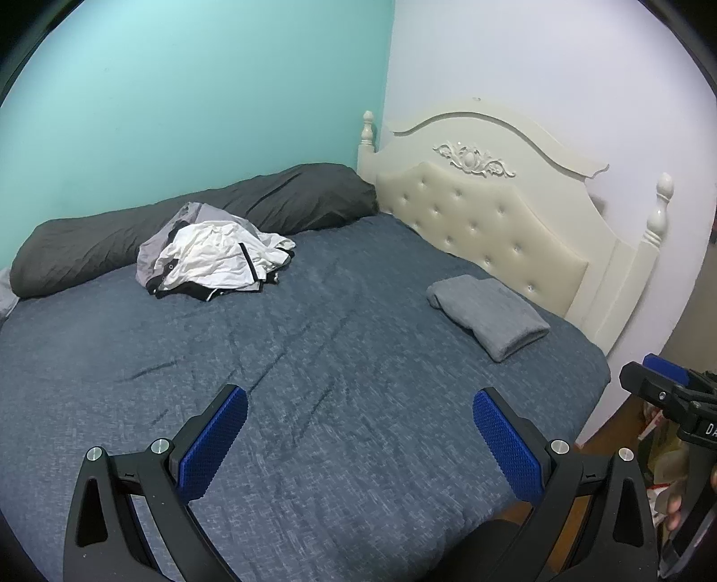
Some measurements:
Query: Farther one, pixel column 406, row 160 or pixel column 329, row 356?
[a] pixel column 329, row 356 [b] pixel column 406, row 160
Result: [b] pixel column 406, row 160
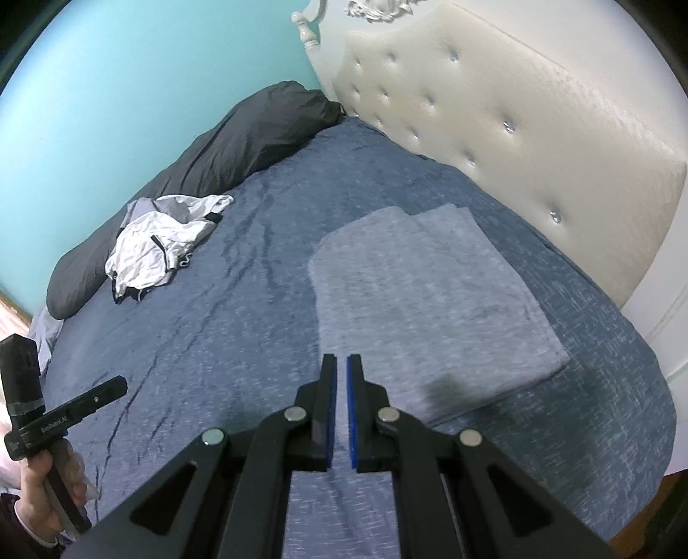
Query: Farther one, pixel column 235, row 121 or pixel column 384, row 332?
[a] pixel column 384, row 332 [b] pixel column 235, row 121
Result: [b] pixel column 235, row 121
